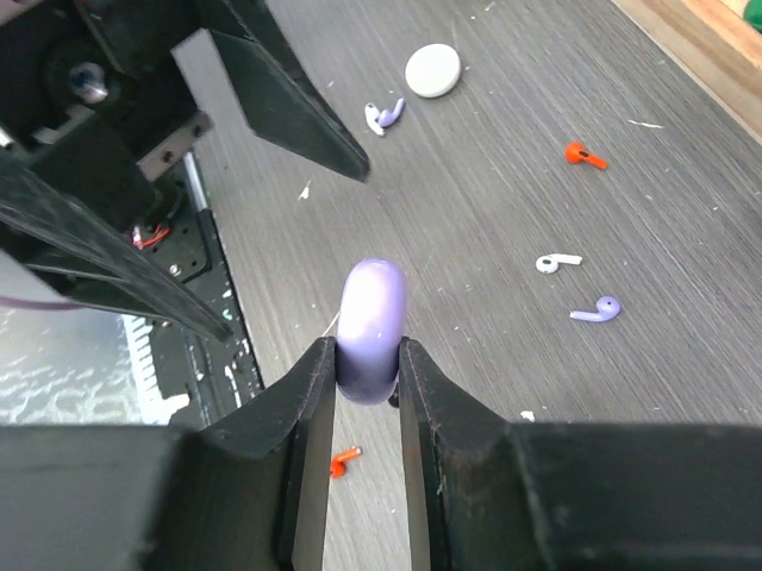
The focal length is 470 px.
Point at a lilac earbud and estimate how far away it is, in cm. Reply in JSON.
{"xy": [610, 308], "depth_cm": 32.3}
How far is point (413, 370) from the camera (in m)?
0.112
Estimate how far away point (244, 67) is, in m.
0.193
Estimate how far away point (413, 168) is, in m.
0.416
